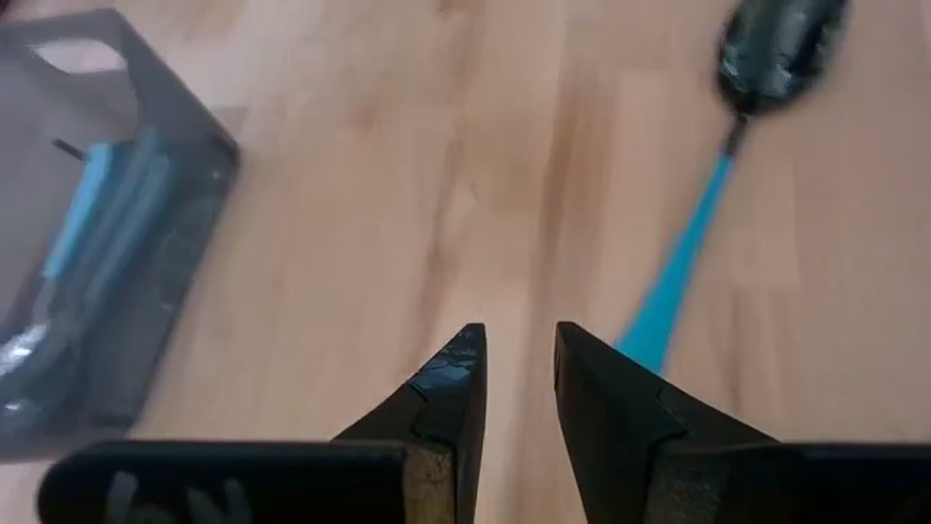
Determine the lateral and vertical displacement of the end effector required to align it with the dark-bowled spoon at (698, 232) in the gripper frame. In cm, please.
Answer:
Right by 7.5 cm, up by 0.8 cm.
how far is the dark-bowled spoon at (698, 232) in front of gripper along the direction its pointing
In cm, please.
Answer:
7.3 cm.
